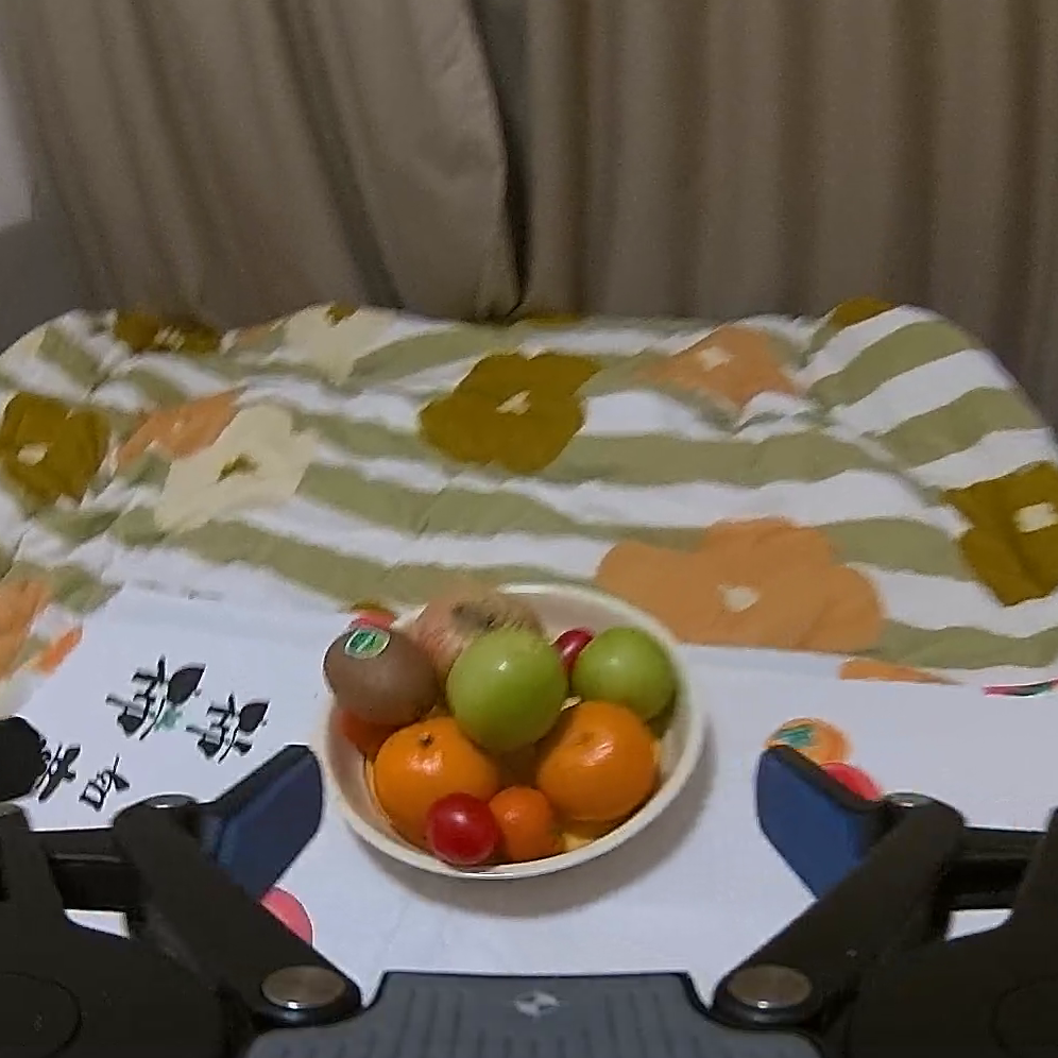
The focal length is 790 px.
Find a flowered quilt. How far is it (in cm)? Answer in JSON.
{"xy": [849, 489], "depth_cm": 82.9}
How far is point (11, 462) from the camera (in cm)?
107.8
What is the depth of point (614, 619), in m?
0.458
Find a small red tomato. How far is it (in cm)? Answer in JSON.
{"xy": [465, 834], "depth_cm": 32.7}
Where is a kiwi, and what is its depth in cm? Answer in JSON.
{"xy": [382, 680], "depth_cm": 37.6}
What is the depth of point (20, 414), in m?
1.174
